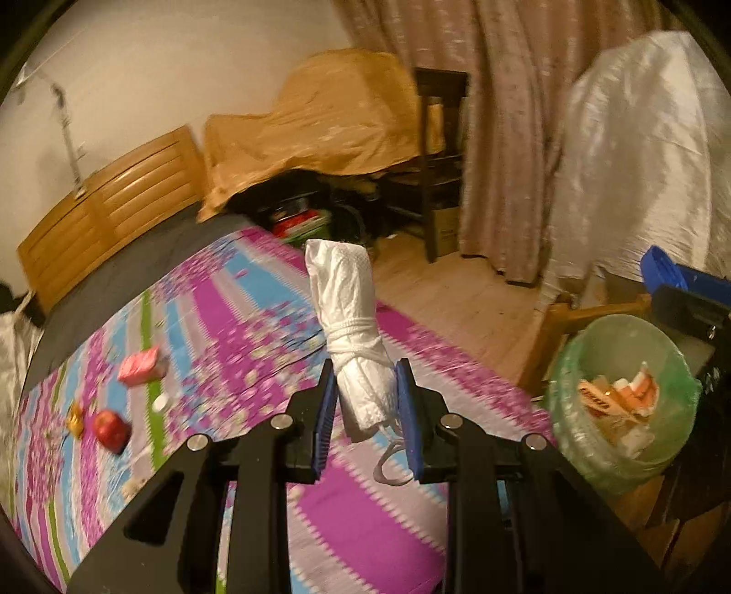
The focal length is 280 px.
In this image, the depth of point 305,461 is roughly 0.2 ft.
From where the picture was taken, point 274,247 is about 2.4 ft away.
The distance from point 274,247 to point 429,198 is 2.8 ft.
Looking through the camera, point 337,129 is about 4.1 ft away.
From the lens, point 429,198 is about 4.2 ft away.
